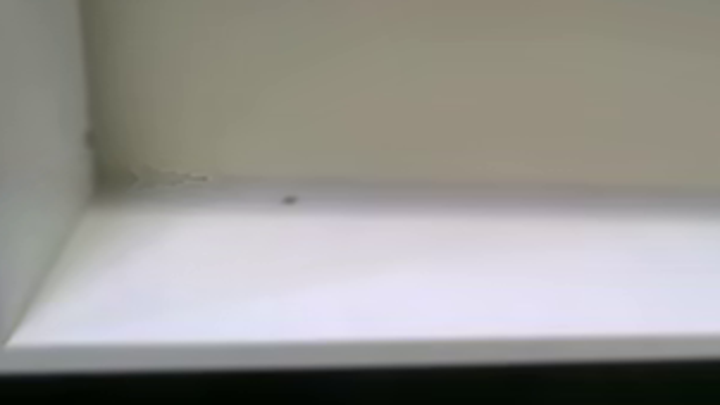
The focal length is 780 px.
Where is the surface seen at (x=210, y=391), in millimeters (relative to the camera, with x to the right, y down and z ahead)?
(-84, 108, 444)

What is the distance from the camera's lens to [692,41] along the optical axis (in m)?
0.48

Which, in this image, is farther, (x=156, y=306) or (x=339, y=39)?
(x=339, y=39)

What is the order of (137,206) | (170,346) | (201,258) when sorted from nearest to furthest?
(170,346)
(201,258)
(137,206)

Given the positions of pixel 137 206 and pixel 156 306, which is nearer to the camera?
pixel 156 306

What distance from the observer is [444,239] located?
0.42 meters

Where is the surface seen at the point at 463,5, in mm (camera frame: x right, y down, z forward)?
(61, -112, 459)

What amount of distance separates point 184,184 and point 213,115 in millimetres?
45

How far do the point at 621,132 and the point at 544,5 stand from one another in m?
0.10

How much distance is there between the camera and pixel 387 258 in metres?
0.39

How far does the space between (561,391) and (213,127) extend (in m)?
0.26

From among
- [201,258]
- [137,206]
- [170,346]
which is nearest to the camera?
[170,346]

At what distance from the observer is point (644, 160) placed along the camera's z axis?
1.649 ft

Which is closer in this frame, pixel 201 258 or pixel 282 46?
pixel 201 258

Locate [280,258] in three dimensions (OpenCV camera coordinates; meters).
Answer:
(-0.038, 0.028, 0.385)

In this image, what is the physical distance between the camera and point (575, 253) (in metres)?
0.41

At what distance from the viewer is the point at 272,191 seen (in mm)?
472

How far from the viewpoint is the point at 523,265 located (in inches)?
15.25

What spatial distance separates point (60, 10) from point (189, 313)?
0.541ft

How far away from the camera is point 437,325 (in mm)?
328

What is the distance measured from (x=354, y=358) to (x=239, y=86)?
0.21 meters

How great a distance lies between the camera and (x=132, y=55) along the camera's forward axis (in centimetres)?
45.5

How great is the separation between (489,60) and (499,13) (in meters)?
0.03
